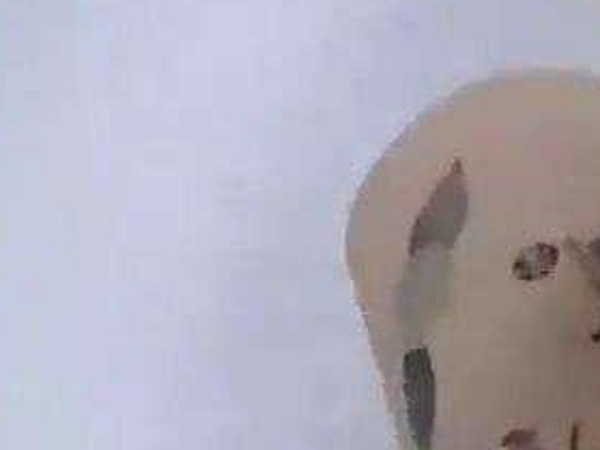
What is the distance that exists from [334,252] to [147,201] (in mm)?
51

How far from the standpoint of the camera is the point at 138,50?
0.743 ft

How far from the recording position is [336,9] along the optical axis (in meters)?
0.195

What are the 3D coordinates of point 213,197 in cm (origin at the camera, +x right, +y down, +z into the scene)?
(-1.8, -0.6, 20.3)

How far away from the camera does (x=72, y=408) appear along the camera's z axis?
21.4cm

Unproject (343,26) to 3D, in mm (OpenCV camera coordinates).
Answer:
(8, -38, 193)

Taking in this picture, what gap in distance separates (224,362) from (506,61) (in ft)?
0.255

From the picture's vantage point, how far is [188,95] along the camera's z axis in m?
0.214

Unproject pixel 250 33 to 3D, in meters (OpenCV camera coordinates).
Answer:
(-0.010, -0.039, 0.207)

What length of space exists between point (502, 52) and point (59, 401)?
4.76 inches

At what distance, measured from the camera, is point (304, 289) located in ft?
0.605

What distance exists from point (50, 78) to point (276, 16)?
68 millimetres

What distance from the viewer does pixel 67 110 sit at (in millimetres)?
236

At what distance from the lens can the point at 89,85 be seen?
0.234 meters

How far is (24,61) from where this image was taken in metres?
0.251

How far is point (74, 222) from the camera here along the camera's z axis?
0.742 feet

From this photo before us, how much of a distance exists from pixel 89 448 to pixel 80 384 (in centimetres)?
1.4
